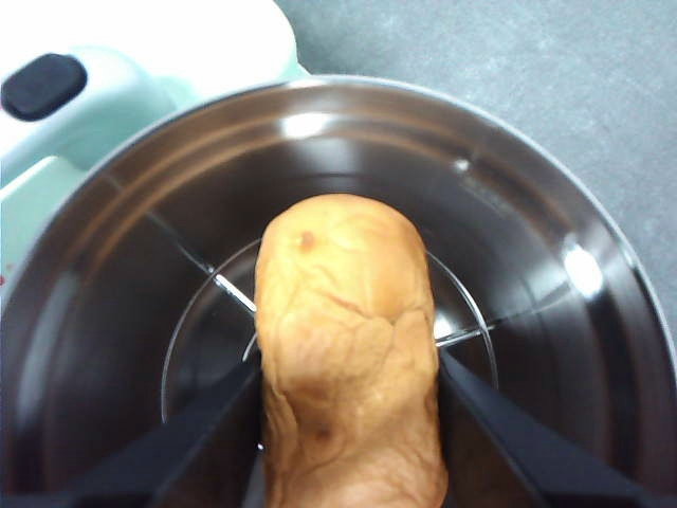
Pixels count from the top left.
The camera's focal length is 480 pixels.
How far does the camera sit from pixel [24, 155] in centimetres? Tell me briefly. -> Relative to the camera, pixel [24, 155] sits at a depth of 12.4 cm.
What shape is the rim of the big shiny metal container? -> Round
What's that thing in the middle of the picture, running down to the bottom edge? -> It's a wrinkled, orange-brown item that looks like a piece of food.
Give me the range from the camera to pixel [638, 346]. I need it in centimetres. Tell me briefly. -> The camera sees pixel [638, 346] at a depth of 11.1 cm.
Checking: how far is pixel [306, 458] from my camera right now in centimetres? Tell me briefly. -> From the viewpoint of this photo, pixel [306, 458] is 10.8 cm away.
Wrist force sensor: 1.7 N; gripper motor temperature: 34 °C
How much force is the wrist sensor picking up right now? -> The wrist sensor is reading 1.7 N.
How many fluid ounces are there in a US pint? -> 16 fluid ounces
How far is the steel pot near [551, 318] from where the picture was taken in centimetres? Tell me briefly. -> Measured from the camera, the steel pot near [551, 318] is 13.0 cm away.
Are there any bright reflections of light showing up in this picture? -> Yes, on the shiny metal
